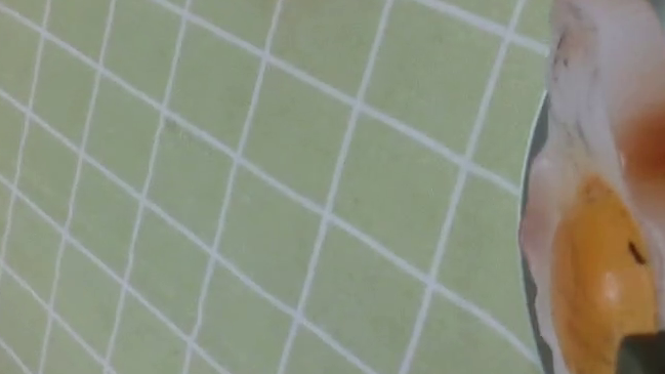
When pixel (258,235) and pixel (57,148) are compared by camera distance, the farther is pixel (57,148).
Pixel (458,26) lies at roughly 281 millimeters from the camera.
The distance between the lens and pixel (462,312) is 283 millimeters.
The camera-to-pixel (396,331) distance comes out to 302 millimeters.
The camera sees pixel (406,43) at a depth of 295 millimeters.
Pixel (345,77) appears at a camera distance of 313 millimeters.
